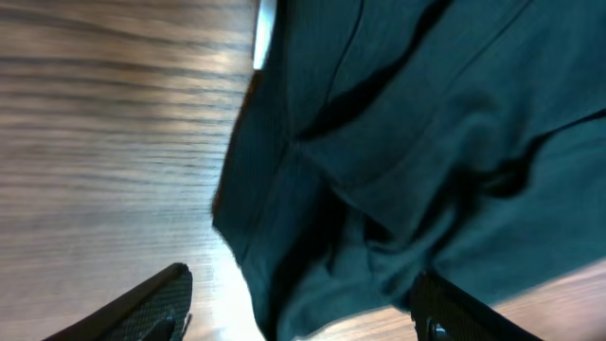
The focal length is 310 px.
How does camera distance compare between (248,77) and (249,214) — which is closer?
(248,77)

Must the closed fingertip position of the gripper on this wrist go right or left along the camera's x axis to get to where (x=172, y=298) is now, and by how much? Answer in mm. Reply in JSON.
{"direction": "left", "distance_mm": 35}

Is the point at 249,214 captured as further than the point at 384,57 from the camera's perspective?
Yes

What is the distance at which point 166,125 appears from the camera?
0.110m

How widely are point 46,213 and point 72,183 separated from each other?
0.72 inches

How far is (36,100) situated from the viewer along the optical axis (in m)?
0.096

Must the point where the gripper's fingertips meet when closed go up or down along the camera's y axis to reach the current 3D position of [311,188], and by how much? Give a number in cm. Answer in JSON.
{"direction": "up", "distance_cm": 2.6}

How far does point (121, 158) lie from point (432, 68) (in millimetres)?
119

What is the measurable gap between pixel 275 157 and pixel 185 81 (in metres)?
0.043

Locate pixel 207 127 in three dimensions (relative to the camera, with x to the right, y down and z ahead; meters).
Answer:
(-0.036, -0.016, 0.115)

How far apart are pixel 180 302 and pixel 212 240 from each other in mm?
58

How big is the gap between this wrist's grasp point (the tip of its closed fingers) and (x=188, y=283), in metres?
0.035

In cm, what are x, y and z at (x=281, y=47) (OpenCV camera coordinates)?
(-0.8, -4.2, 10.3)

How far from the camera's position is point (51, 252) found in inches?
5.06

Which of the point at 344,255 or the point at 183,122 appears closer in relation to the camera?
the point at 183,122

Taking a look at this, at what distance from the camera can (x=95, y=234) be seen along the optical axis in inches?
5.06

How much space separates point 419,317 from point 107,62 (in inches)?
4.84

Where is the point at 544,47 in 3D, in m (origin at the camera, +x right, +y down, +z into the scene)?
(0.093, -0.048, 0.118)

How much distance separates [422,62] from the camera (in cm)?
10.9

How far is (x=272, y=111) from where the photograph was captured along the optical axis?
115 millimetres

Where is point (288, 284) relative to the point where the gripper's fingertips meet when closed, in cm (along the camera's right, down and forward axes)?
(-0.7, 2.3, 5.9)

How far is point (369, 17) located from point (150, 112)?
0.266 feet

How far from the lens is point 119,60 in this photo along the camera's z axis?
0.096m

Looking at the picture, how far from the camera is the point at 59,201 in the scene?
11.7 cm

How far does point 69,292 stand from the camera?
14.3 centimetres
